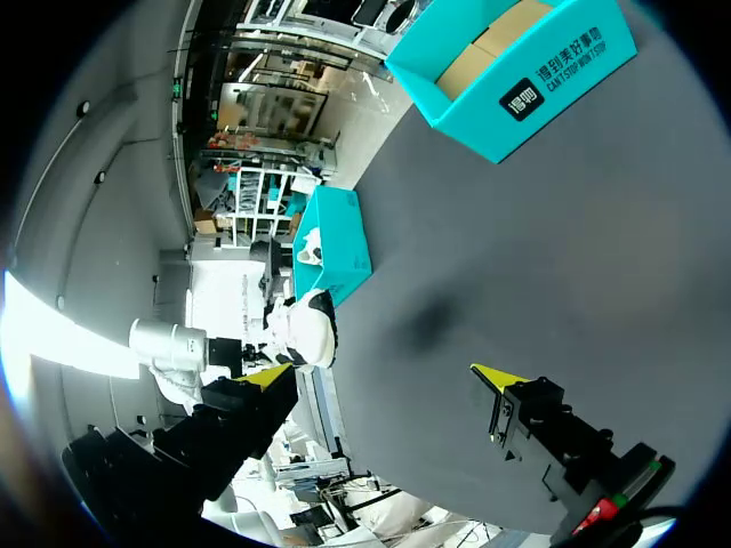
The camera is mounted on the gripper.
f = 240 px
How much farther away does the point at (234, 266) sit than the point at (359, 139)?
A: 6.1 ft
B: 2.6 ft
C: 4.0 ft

A

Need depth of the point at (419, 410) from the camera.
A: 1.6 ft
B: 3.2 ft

A

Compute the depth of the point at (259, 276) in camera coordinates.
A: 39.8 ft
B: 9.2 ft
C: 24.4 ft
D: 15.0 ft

D

